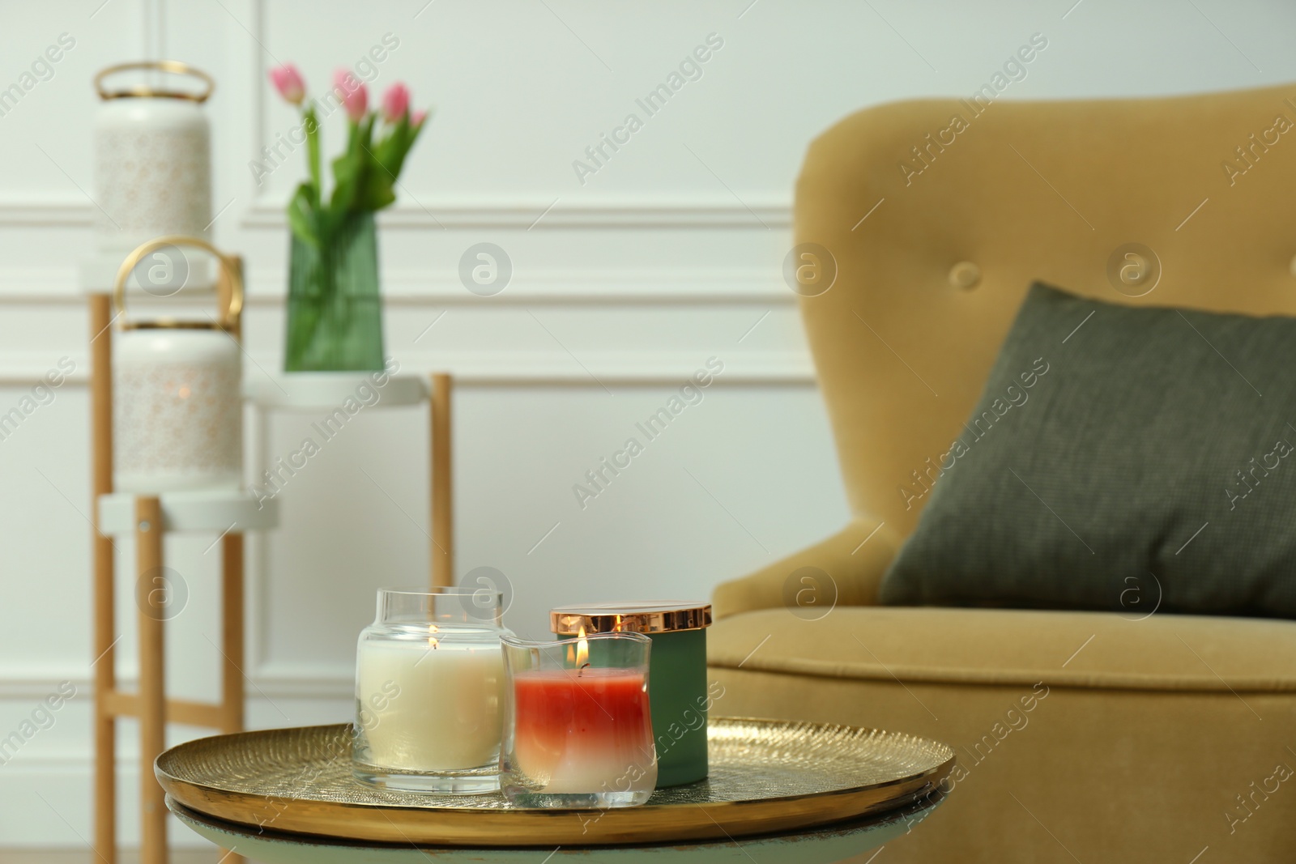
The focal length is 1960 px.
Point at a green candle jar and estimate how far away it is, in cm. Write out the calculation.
Pixel: (664, 675)
Opposite edges: (626, 602), (705, 776)
Size in the image = √((705 - 626)² + (776 - 602)²) = 191 px
Actual size ≈ 11.0 cm
Depth = focal length × actual size / size in the image = 1960 × 11.0 / 191 = 112.9 cm
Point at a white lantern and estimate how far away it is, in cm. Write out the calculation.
Pixel: (178, 390)
Opposite edges: (172, 488), (183, 237)
Size in the image = √((183 - 172)² + (488 - 237)²) = 251 px
Actual size ≈ 22.9 cm
Depth = focal length × actual size / size in the image = 1960 × 22.9 / 251 = 178.8 cm
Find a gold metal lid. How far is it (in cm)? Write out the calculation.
Pixel: (632, 617)
Opposite edges: (550, 619), (710, 615)
Size in the image = √((710 - 550)² + (619 - 615)²) = 160 px
Actual size ≈ 9.3 cm
Depth = focal length × actual size / size in the image = 1960 × 9.3 / 160 = 113.9 cm
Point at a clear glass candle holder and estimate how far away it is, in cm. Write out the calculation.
Pixel: (432, 692)
Opposite edges: (421, 790), (442, 589)
Size in the image = √((442 - 421)² + (790 - 589)²) = 202 px
Actual size ≈ 11.3 cm
Depth = focal length × actual size / size in the image = 1960 × 11.3 / 202 = 109.6 cm
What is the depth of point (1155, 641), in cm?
142.1
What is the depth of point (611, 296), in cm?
235.0
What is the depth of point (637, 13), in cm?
234.6
